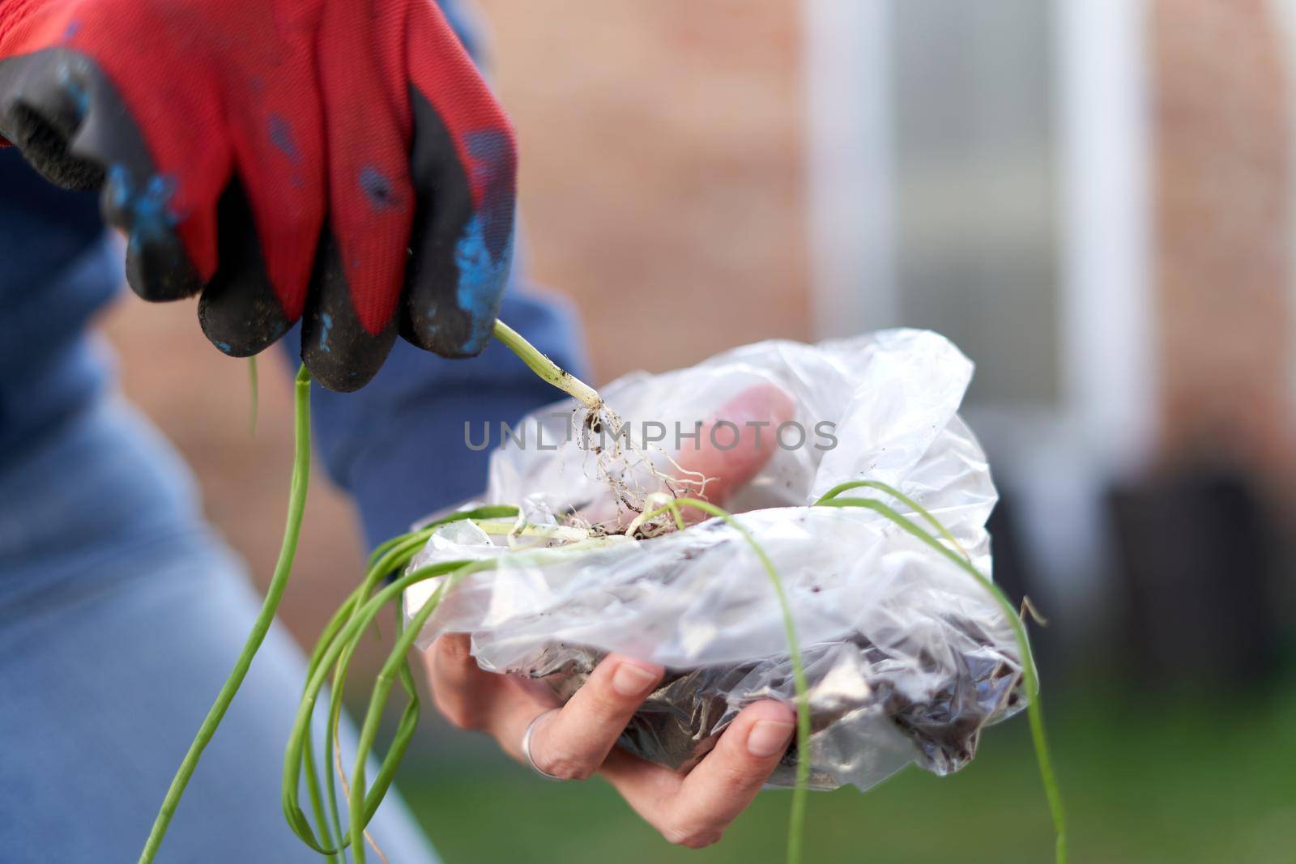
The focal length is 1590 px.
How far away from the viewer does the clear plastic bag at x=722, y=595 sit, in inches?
15.7
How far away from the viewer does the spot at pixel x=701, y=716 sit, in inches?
16.6
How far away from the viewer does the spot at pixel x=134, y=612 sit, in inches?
21.3
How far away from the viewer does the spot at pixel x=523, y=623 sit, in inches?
16.1
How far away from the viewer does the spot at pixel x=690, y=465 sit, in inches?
19.7
